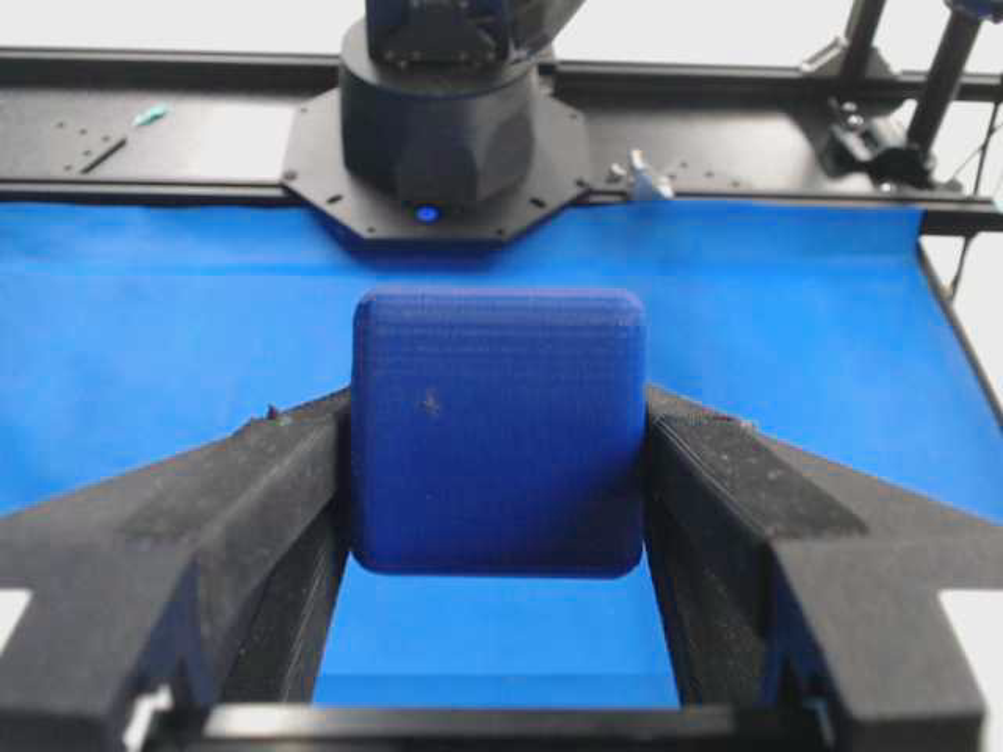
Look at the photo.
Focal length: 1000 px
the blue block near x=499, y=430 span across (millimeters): 42
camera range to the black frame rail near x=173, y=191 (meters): 0.630
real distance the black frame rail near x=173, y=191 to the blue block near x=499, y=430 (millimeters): 540
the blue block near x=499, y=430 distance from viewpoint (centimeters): 14.3
